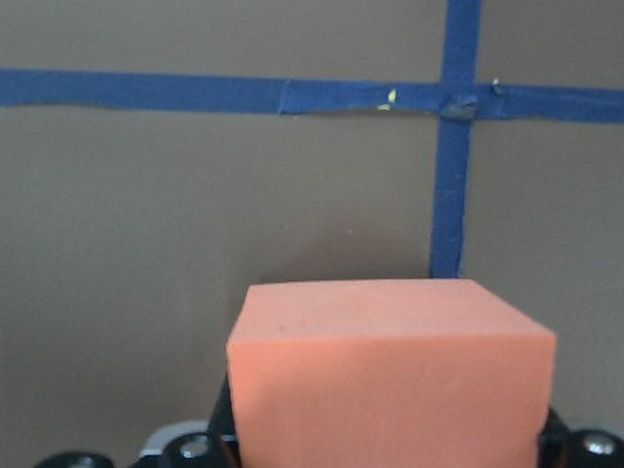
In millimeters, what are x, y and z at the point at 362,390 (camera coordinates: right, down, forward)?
(9, 29, 109)

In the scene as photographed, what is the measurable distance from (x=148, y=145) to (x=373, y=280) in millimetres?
73

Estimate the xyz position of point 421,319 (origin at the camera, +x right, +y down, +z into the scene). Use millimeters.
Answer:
(22, 17, 121)

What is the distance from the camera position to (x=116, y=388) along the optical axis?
176 mm

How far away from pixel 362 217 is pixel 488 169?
0.131ft

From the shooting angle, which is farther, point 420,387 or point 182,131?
point 182,131

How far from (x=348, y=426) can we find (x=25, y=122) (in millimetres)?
122

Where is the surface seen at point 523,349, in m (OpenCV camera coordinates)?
(0.039, 0.021, 0.109)

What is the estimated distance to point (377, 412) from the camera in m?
0.110

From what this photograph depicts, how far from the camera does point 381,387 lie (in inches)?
4.29

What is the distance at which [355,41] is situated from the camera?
170 mm

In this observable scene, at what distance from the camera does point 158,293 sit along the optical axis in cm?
17.4

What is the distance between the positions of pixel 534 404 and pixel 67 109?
13.9 cm

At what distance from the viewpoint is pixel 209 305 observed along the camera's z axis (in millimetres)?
175

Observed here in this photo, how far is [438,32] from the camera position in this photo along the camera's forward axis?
17.1cm

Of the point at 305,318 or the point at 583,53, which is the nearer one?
the point at 305,318

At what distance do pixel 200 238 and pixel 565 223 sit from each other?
10.8cm

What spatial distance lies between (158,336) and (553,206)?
0.402 feet

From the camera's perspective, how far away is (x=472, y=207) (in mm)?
176

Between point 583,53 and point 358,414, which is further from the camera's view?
point 583,53

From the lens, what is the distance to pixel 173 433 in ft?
0.374
